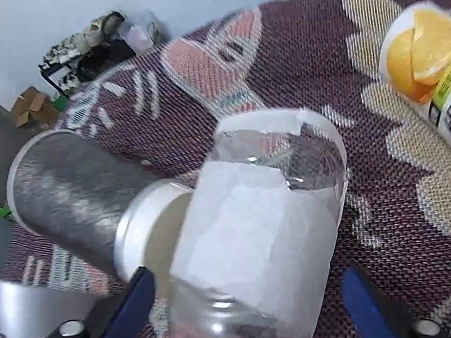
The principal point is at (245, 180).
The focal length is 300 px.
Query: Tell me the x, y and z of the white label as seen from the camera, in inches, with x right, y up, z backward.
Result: [0.2, -0.7, -4.0]
